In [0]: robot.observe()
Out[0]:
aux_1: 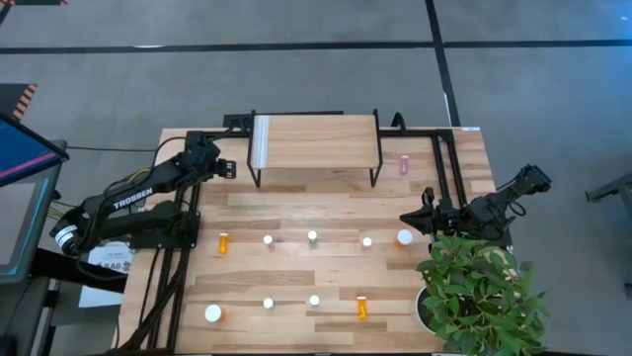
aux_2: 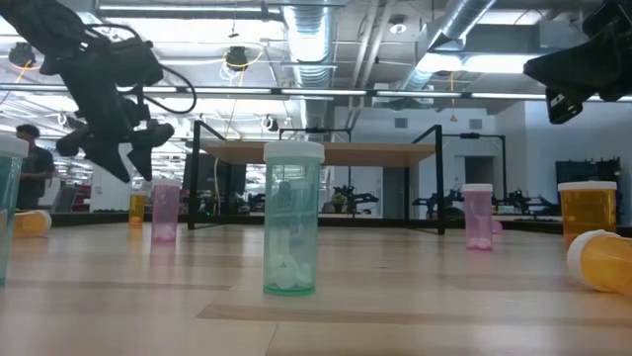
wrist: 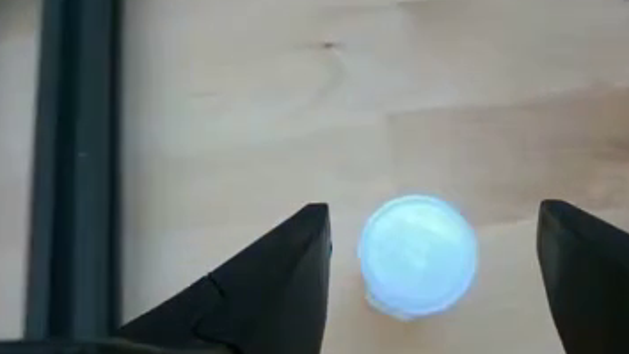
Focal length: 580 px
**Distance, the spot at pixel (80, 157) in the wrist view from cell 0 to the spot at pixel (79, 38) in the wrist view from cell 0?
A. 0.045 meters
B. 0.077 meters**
A

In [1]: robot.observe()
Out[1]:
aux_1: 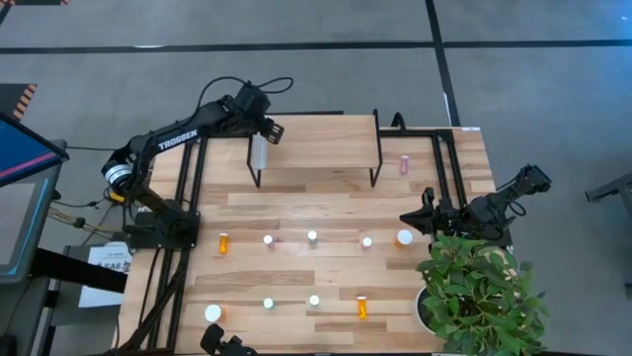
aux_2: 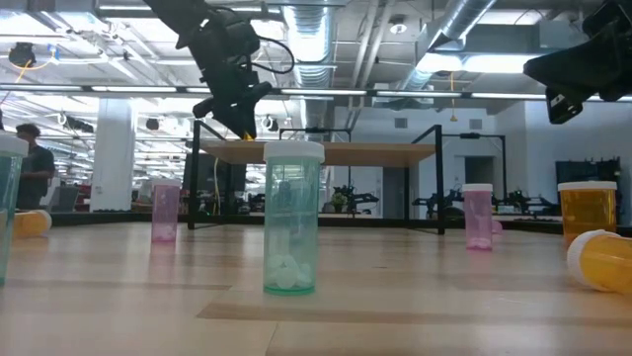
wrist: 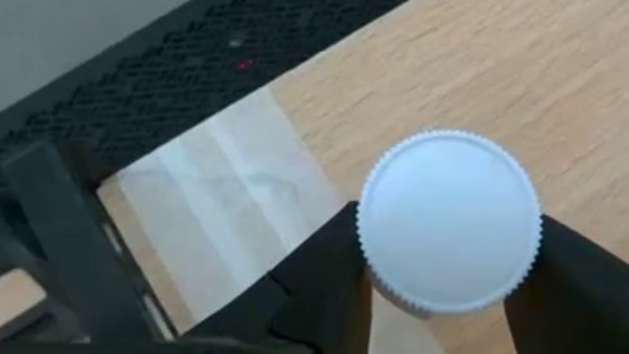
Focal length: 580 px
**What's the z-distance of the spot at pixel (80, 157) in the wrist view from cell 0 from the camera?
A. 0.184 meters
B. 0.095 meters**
A

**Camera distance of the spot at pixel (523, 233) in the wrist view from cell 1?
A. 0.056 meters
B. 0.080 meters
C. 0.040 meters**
B

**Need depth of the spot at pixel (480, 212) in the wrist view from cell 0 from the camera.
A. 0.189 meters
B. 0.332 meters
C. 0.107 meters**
A

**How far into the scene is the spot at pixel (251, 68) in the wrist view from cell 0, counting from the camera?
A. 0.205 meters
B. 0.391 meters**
A

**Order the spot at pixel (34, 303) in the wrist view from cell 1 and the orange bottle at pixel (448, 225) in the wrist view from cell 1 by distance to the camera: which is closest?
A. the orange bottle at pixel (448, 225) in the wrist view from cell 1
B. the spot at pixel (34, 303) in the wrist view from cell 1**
A

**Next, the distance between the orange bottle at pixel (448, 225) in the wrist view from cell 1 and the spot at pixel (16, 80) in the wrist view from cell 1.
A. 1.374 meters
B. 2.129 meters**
A

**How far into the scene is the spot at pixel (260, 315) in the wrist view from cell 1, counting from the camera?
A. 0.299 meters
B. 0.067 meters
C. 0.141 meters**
B

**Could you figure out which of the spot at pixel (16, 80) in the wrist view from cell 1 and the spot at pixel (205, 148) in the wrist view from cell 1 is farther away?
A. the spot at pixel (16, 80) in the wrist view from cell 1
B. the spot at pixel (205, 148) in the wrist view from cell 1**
A

